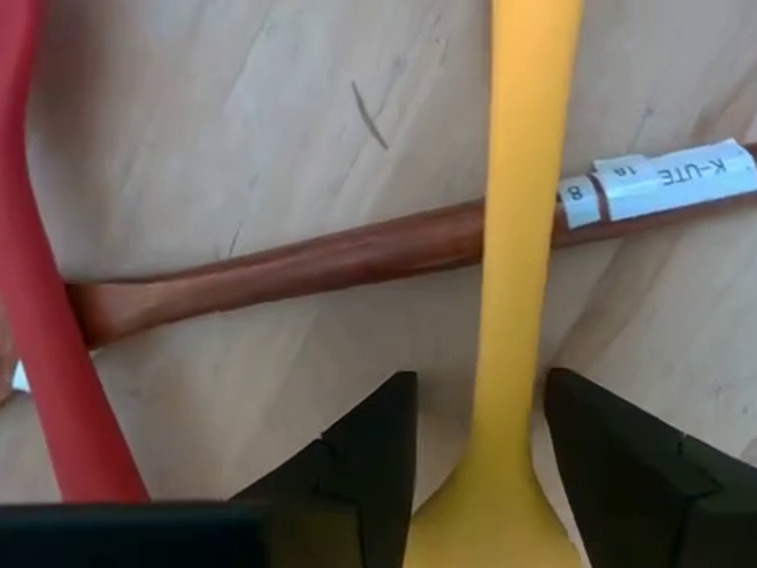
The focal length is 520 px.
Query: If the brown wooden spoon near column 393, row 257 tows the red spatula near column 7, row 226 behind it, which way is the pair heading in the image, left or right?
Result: right
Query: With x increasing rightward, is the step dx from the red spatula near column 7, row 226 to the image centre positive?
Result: yes
